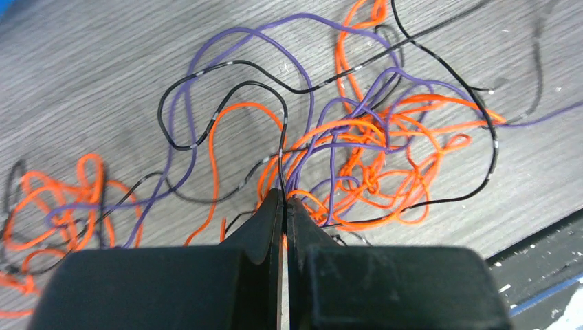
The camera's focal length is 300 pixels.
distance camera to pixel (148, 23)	0.131m
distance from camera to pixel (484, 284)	0.032m
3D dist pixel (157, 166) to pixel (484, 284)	0.152m
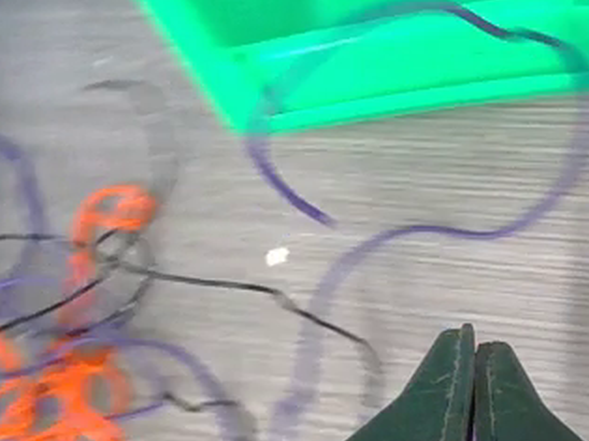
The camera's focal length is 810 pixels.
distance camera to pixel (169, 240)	0.292m
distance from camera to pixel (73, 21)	0.314m
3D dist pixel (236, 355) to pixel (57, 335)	0.074m
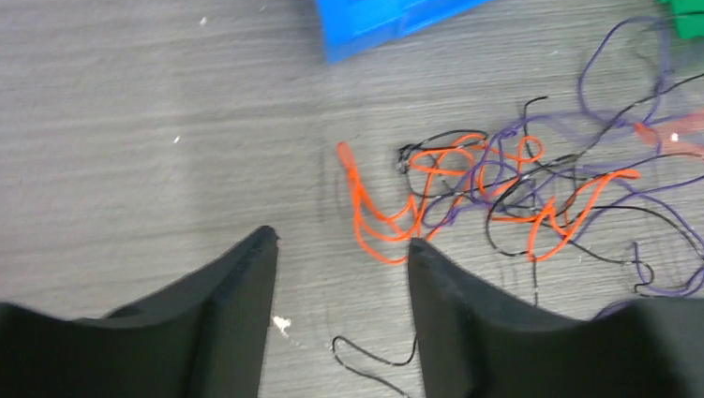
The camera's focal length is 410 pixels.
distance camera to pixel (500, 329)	0.064m
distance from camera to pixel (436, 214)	0.251m
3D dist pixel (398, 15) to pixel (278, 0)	0.089m
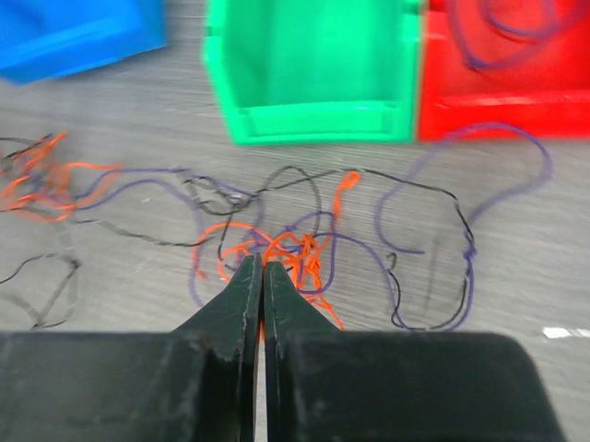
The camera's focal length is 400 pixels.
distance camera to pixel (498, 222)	0.264m
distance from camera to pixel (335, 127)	0.256m
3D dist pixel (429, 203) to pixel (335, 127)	0.083m
